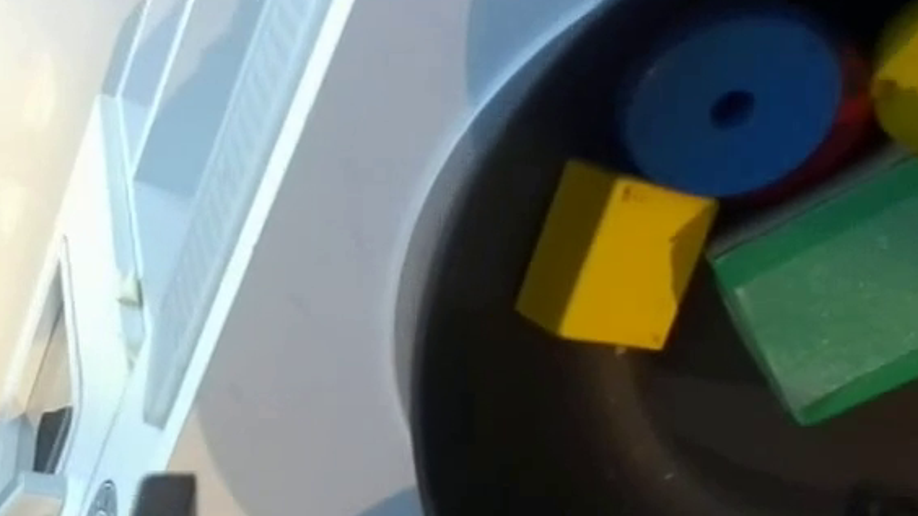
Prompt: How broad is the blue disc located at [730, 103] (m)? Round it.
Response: Roughly 0.05 meters.

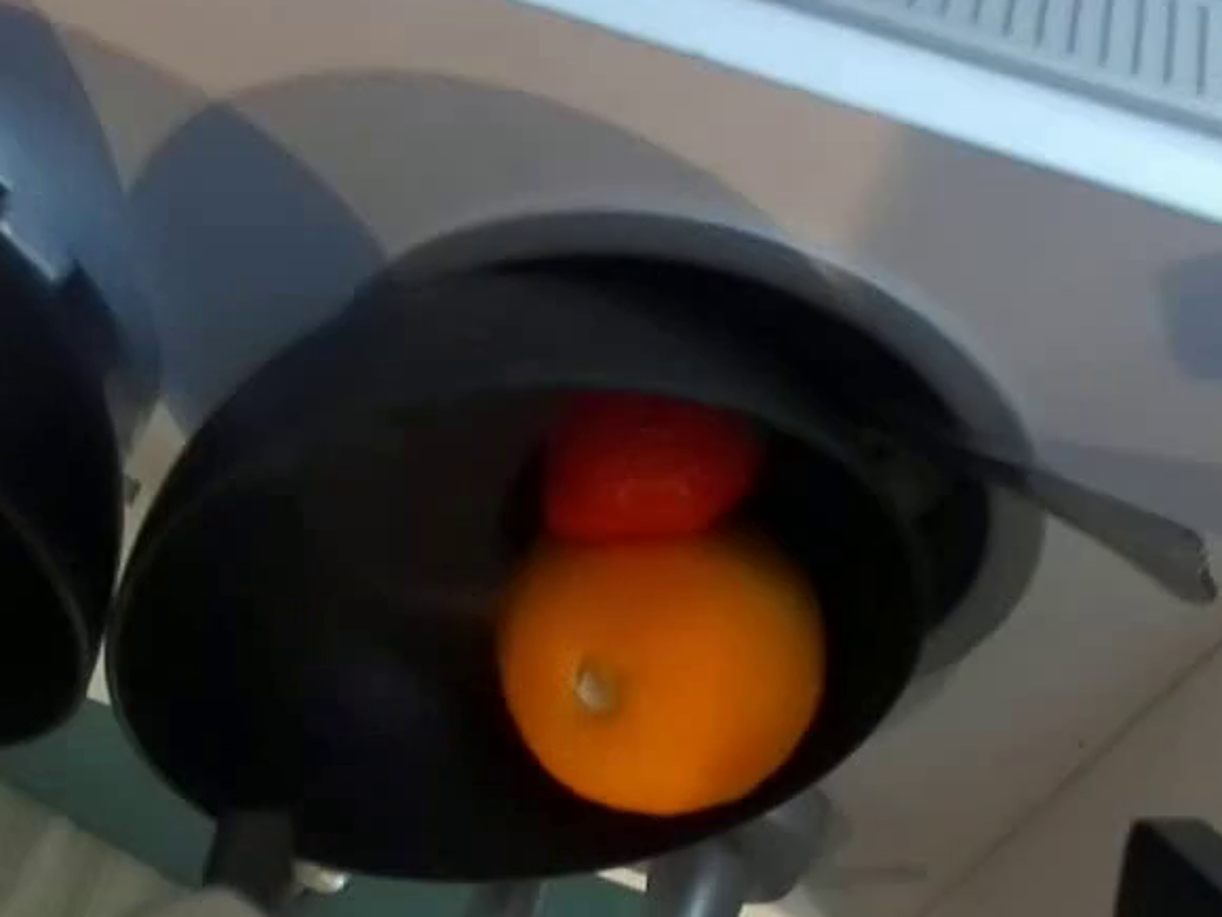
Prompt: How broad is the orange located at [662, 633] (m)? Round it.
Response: Roughly 0.07 meters.

